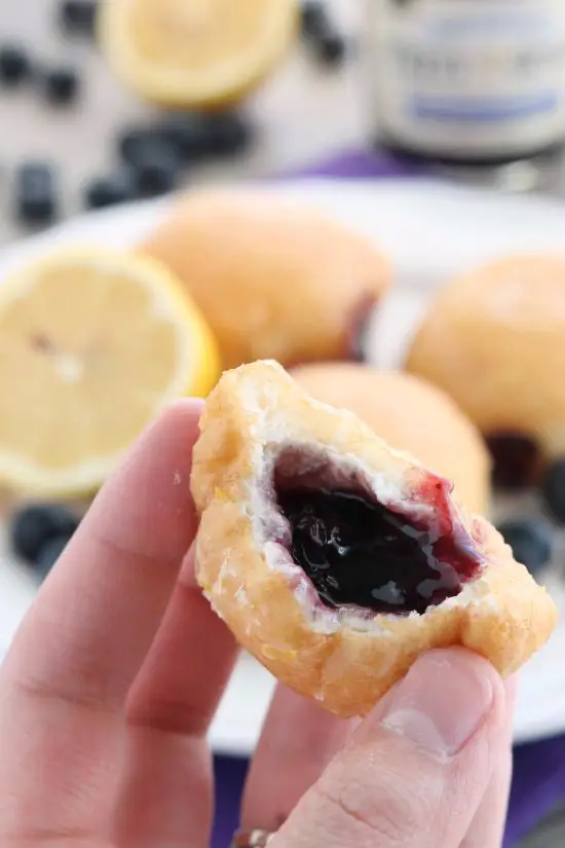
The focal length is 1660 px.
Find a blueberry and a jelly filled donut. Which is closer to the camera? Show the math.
Blueberry: pixel (39, 528), depth ~ 35.2 cm
Jelly filled donut: pixel (345, 547), depth ~ 23.4 cm
Compare the depths: 23.4 < 35.2
Closer: jelly filled donut
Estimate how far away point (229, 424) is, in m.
0.234
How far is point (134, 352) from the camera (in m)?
0.372
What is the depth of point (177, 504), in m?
0.259
